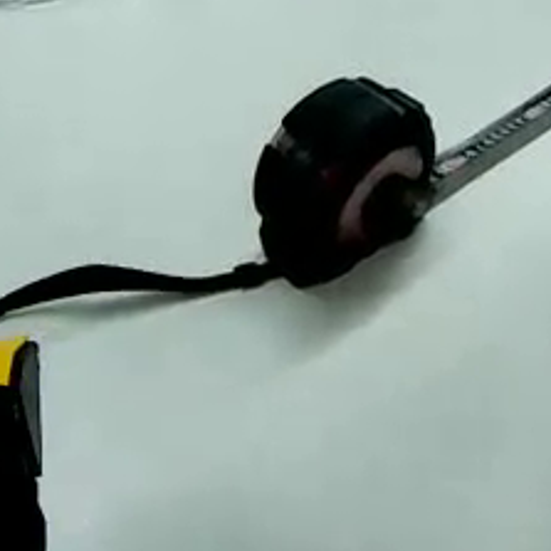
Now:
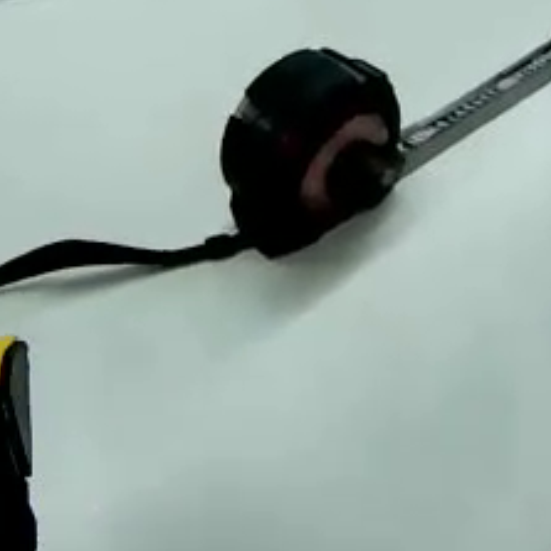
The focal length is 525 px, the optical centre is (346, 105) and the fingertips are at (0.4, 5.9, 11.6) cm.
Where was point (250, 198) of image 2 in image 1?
[282, 228]
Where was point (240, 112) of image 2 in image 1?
[276, 141]
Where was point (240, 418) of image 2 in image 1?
[270, 449]
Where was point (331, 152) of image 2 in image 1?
[369, 185]
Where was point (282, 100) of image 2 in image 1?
[321, 132]
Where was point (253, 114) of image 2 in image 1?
[289, 145]
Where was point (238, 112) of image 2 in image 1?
[274, 141]
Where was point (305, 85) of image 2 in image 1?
[344, 117]
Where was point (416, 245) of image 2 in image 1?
[446, 276]
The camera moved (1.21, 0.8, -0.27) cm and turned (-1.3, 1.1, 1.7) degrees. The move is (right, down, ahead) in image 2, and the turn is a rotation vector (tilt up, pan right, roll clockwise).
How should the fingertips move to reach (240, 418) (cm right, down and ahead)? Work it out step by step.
Same point in image 1: (270, 449)
Lens distortion: too large to triangulate
Estimated depth: about 16.9 cm
Right of the camera: about -4.0 cm
Down from the camera: about 11.8 cm
Offset = (right, down, depth) - fingertips = (-4.0, 11.8, 16.9) - (0.4, 5.9, 11.6) = (-4.4, 5.9, 5.3) cm
Between the fingers? no
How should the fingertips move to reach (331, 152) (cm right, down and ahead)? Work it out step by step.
Same point in image 1: (369, 185)
Lens distortion: small
With the camera's turn undone = (369, 185) rotated by (1.3, -1.1, -1.7) degrees = (361, 172)
Disparity in x = 361 - 331 = 30 px
Pixels from centre = 361 - 346 = 15 px
Depth = (focal length * move right - pixels from centre * move ahead) / disparity = (525 * 1.21 - 15 * (-0.27)) / 30 = (635.25 - (-4.05)) / 30 = 639.3 / 30 = 21.3 cm
Right of the camera = (x - centre x) * depth / focal length = (331 - 346) * 21.3 / 525 = -0.6 cm
Down from the camera = (y - centre y) * depth / focal length = (152 - 105) * 21.3 / 525 = 1.9 cm
Offset = (right, down, depth) - fingertips = (-0.6, 1.9, 21.3) - (0.4, 5.9, 11.6) = (-1.0, -4.0, 9.7) cm
Between the fingers? no
